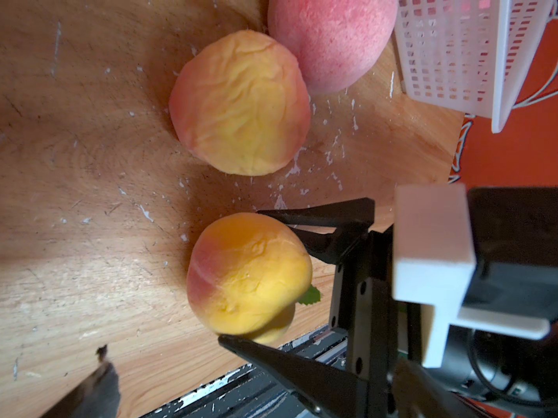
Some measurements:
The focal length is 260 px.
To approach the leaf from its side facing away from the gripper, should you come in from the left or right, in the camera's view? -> Right
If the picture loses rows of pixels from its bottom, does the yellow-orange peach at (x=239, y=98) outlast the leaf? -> Yes
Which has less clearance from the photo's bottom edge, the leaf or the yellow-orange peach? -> The leaf
